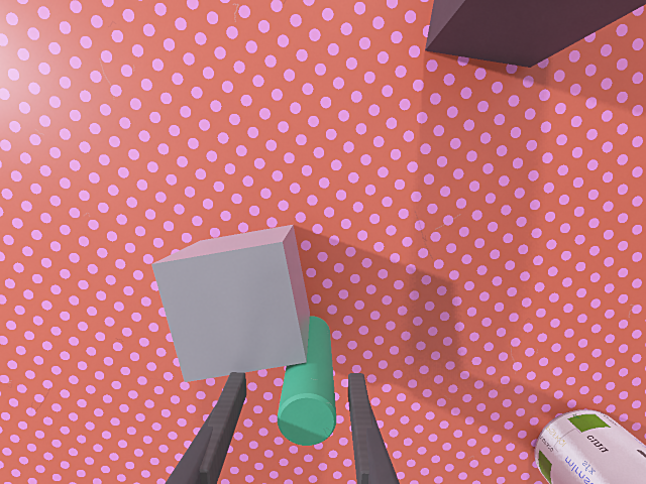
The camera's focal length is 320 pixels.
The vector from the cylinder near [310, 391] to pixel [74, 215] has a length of 15 cm.
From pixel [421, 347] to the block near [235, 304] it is 11 cm.
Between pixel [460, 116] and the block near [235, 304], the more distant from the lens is pixel [460, 116].
